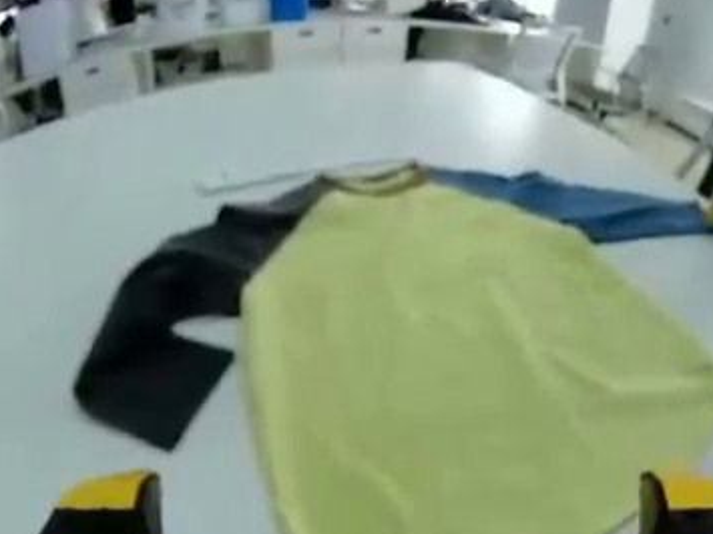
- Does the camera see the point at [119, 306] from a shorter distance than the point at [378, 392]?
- nope
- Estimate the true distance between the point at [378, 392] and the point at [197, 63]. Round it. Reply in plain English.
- Going straight from the point at [378, 392] to the point at [197, 63] covers 186 in.
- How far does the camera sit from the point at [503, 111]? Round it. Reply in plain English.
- The point at [503, 111] has a depth from the camera of 30 in.
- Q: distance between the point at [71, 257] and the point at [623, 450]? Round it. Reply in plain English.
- In the real scene, the point at [71, 257] and the point at [623, 450] are separated by 20 in, point to point.
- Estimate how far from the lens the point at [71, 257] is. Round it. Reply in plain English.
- The point at [71, 257] appears at a camera distance of 15 in.
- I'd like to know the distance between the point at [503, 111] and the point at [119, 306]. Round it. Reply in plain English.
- The real-world distance between the point at [503, 111] and the point at [119, 306] is approximately 29 in.
